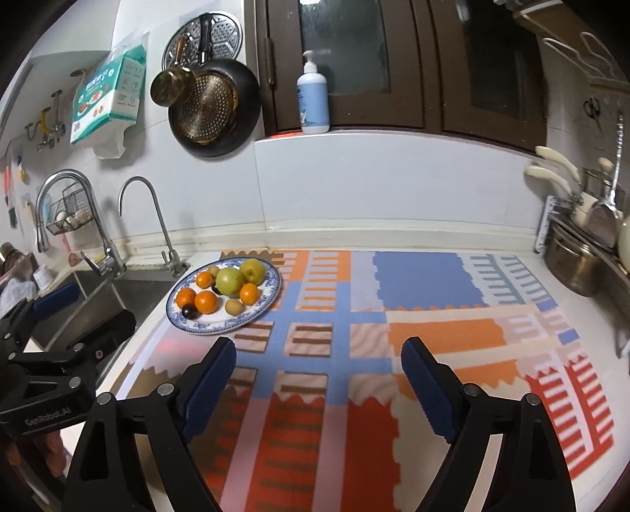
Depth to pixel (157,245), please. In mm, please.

approx. 596 mm

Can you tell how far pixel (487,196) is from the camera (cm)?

approx. 44.5 cm

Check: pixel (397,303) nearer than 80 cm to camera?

yep

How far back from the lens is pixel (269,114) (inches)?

approx. 18.3 in

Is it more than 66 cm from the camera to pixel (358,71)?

nope

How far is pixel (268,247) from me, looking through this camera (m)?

approx. 0.561 m

